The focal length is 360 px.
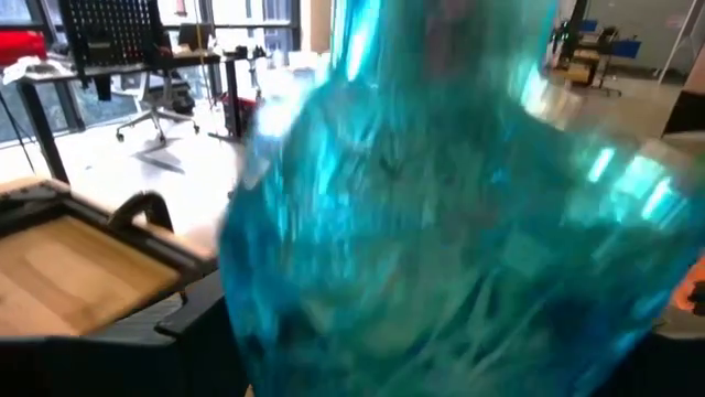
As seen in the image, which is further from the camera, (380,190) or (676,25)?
(676,25)

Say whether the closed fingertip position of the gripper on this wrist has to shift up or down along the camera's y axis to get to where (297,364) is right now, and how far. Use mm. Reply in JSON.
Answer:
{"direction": "down", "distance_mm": 18}

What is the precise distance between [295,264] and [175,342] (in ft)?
0.086

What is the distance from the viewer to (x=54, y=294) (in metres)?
0.346

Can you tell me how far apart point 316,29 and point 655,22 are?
13.960ft

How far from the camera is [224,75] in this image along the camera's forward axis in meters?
2.981

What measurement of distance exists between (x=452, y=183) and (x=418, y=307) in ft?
0.086

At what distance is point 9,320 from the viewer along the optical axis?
31.6 centimetres

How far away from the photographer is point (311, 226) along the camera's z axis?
75 mm

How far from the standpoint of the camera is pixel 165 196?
233.6 cm

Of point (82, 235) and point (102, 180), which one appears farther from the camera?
point (102, 180)

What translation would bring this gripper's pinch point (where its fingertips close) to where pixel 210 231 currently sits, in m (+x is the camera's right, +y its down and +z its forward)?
(-0.854, 0.157, 1.898)

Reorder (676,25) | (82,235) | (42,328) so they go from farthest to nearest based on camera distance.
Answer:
(676,25) → (82,235) → (42,328)

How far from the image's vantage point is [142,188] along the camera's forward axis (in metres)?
2.431

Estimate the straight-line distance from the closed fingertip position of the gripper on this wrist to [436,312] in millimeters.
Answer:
37

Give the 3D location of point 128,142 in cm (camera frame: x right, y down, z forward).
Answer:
(-205.9, -50.3, 314.2)

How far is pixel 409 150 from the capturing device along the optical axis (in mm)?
74

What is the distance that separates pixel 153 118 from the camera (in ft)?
10.872

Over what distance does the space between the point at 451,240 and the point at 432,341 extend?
0.071 feet

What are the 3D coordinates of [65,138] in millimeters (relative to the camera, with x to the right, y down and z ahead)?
(-2514, -521, 3014)

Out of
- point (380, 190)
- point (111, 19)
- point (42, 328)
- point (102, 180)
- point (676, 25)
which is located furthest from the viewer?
point (676, 25)

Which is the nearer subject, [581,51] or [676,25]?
[581,51]

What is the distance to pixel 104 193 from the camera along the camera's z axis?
7.587ft

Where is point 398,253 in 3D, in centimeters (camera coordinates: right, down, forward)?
(0.8, 1.1, 7.3)

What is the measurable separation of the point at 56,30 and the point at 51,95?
1.792 feet

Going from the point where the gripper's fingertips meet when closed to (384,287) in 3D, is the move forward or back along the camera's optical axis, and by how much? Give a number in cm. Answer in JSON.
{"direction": "back", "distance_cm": 3.6}

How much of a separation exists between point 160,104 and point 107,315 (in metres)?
3.483
